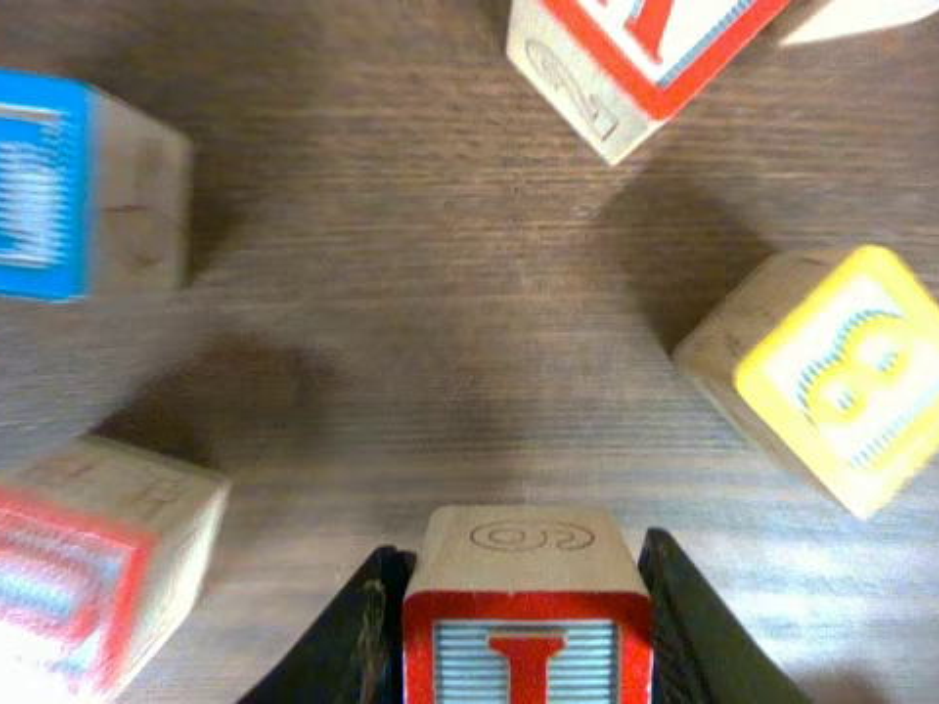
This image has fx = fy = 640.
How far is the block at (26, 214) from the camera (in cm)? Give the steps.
Physical size ≈ 3.0 cm
Endpoints: (17, 295), (43, 78)
Apparent size = √((43 - 17)² + (295 - 78)²) = 219 px
Distance = focal length · physical size / apparent size = 640 · 3.0 / 219 = 8.8 cm
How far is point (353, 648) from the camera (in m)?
0.065
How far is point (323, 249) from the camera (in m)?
0.121
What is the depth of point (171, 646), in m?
0.127
